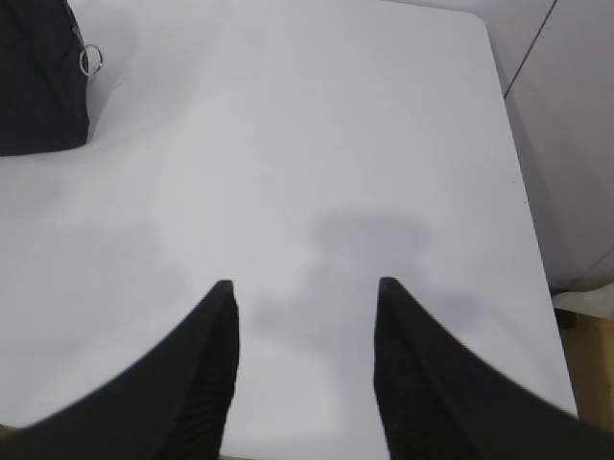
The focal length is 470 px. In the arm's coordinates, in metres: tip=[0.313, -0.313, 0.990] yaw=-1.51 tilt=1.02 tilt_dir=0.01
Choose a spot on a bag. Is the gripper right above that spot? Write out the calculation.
Bag: at (45, 72)
Going straight down, the gripper lands at: (270, 444)
Gap right in the image ~ -0.195 m
Gap up in the image ~ 0.270 m
Image right, in the arm's axes = (cos(yaw), sin(yaw)) = (cos(-1.51), sin(-1.51)) = (0.061, -0.998)
Image up, in the arm's axes = (-sin(yaw), cos(yaw)) = (0.998, 0.061)
Move = gap right * image right + gap up * image up = -0.195 * (0.061, -0.998) + 0.270 * (0.998, 0.061) = (0.258, 0.211) m
Target = tip + move = (0.313, -0.313) + (0.258, 0.211) = (0.571, -0.102) m
Distance to move = sqrt(0.258**2 + 0.211**2) = 0.333 m
Lined up (within 0.02 m)? 0.333 >= 0.02, so no
